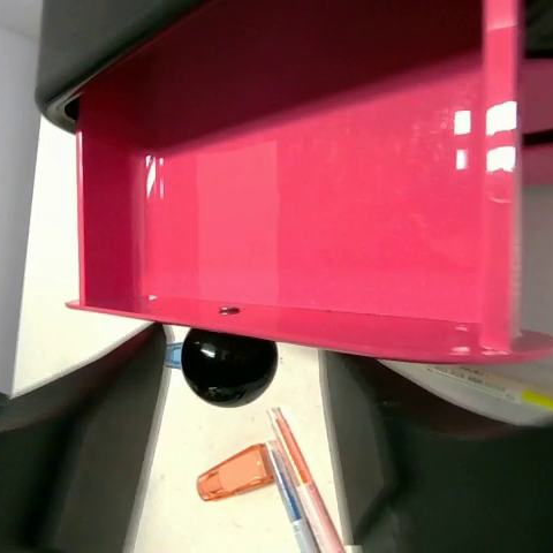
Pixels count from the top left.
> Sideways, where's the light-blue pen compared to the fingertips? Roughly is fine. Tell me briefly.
Around 32 mm right.
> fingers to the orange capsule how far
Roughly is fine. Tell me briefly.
Around 208 mm to the orange capsule.
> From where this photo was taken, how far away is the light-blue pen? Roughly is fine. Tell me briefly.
Roughly 291 mm from the viewpoint.
